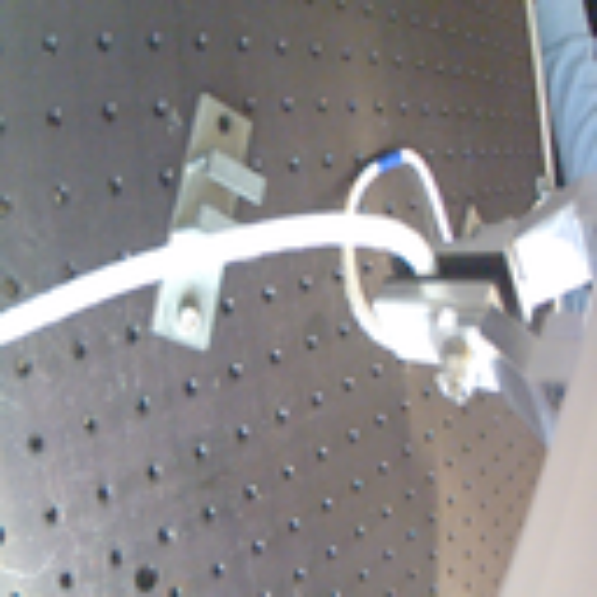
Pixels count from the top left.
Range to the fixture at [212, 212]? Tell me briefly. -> Looks like 8.2 inches.
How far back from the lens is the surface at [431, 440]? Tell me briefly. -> Estimated at 14.0 inches.
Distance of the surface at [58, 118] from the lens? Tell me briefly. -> Roughly 7.6 inches.
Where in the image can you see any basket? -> I can't tell, because I don't see any basket.
